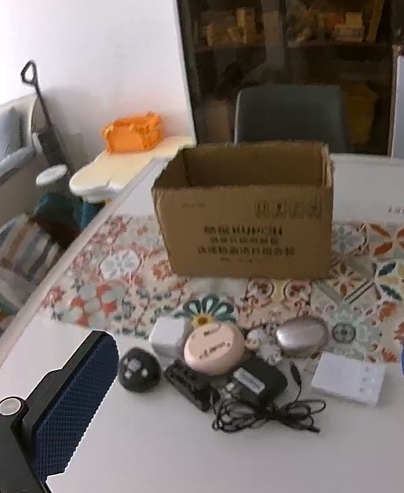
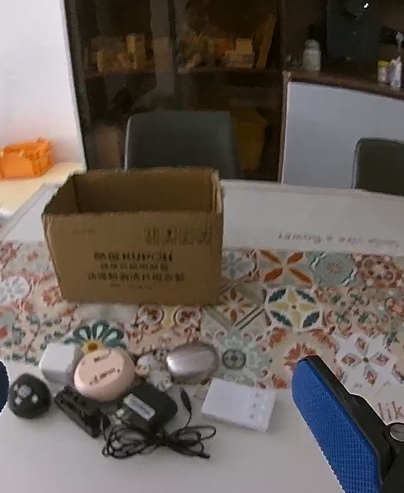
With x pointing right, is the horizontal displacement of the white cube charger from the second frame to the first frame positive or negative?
Positive.
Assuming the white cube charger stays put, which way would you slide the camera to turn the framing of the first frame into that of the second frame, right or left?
Right.
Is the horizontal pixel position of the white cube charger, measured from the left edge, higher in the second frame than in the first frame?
No.
